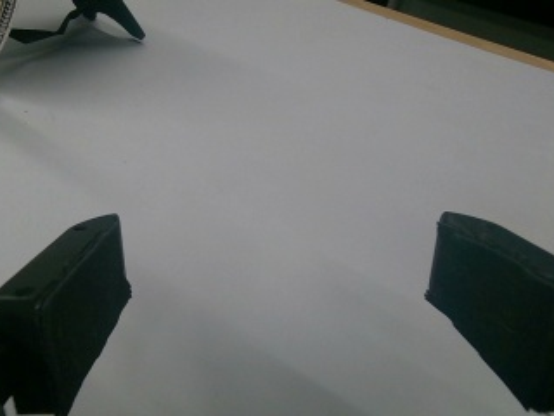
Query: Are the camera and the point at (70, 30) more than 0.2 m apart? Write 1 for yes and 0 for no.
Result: 1
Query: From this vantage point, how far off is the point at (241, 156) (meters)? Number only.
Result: 0.196
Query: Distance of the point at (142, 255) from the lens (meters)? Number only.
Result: 0.143
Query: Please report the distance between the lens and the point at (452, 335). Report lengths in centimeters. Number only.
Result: 15.0
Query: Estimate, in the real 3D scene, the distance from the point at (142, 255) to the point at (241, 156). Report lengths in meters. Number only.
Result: 0.077
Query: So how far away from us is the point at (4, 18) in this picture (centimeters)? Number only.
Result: 15.8
